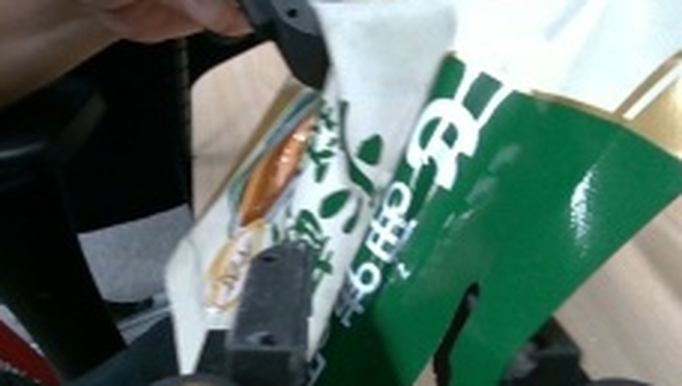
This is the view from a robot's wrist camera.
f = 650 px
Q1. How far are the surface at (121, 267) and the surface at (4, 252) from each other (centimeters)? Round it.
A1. Just about 106 cm.

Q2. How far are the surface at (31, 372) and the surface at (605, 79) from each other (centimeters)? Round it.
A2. Just about 128 cm.

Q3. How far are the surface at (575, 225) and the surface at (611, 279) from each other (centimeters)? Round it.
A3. Just about 16 cm.

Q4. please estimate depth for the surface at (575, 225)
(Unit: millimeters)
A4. Roughly 75 mm.

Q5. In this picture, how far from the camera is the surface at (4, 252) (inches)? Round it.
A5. 17 in.

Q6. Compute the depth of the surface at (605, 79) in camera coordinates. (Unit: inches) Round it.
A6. Roughly 3 in.

